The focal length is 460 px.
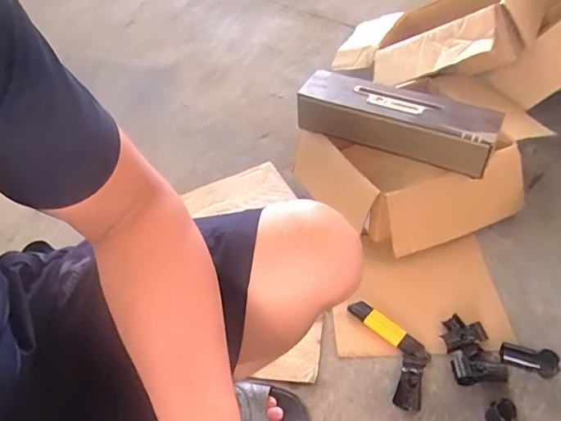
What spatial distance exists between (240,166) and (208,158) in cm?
10.7

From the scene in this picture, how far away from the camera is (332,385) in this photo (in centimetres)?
74.0

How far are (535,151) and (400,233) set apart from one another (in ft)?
1.610

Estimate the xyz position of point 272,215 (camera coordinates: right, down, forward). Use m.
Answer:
(-0.008, 0.004, 0.446)

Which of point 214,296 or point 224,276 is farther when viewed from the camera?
point 224,276

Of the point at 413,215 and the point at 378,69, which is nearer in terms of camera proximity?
the point at 413,215

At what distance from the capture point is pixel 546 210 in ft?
3.247

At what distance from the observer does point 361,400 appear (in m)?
0.715

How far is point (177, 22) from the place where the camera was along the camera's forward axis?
1848 millimetres

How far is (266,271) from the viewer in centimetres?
41.2

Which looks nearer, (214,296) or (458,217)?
(214,296)

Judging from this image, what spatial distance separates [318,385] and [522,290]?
40.7cm

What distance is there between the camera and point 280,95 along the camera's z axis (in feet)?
4.402

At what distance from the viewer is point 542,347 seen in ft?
2.485

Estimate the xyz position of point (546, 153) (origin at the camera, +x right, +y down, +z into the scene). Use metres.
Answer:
(0.640, -0.137, 1.114)

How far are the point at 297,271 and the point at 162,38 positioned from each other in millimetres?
1653

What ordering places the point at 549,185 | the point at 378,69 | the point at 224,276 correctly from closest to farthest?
the point at 224,276
the point at 549,185
the point at 378,69

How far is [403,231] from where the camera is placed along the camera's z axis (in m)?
0.893

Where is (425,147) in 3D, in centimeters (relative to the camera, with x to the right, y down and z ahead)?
(27.0, -11.8, 86.2)

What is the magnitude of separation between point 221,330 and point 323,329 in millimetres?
475

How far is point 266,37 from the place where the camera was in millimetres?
1665

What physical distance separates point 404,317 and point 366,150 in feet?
1.101

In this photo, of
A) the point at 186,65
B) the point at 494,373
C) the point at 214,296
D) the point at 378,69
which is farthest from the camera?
the point at 186,65
